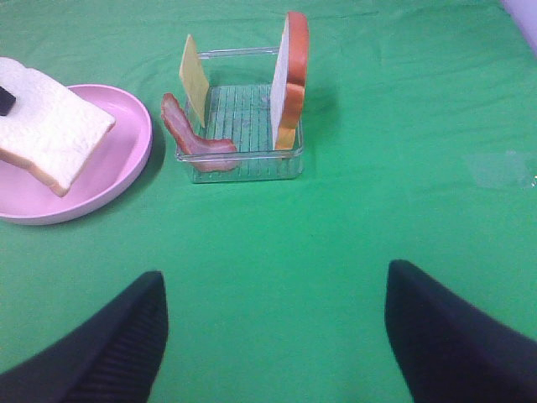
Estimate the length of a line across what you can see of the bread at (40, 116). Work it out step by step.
Physical span ≈ 9.4 cm
Opposite edges: (12, 163), (60, 84)
Span in the image = √((60 - 12)² + (163 - 84)²) = 92 px
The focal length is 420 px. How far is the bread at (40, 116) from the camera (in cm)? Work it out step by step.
Depth = focal length × physical span / span in the image = 420 × 9.4 / 92 = 42.9 cm
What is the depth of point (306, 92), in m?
0.548
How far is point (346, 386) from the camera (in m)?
0.318
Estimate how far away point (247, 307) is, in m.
0.364
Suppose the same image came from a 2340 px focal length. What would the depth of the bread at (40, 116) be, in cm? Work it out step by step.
Depth = focal length × physical span / span in the image = 2340 × 9.4 / 92 = 239.1 cm
